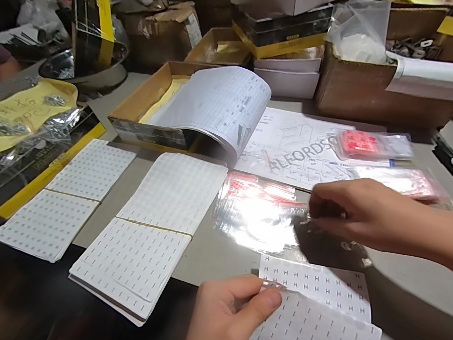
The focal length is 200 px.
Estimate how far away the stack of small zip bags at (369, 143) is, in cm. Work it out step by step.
Endpoints: (334, 146), (412, 148)
Physical size ~ 15.0 cm
Size in the image = sqrt((412 - 334)**2 + (148 - 146)**2) = 78 px
Depth = focal length * physical size / size in the image = 200 * 15.0 / 78 = 38.5 cm
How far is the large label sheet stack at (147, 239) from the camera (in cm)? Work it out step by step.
Endpoints: (203, 160), (103, 301)
Physical size ~ 27.1 cm
Size in the image = sqrt((203 - 103)**2 + (301 - 160)**2) = 173 px
Depth = focal length * physical size / size in the image = 200 * 27.1 / 173 = 31.3 cm
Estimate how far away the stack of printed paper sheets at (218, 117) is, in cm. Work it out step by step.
Endpoints: (148, 120), (234, 166)
Physical size ~ 21.5 cm
Size in the image = sqrt((234 - 148)**2 + (166 - 120)**2) = 98 px
Depth = focal length * physical size / size in the image = 200 * 21.5 / 98 = 43.9 cm
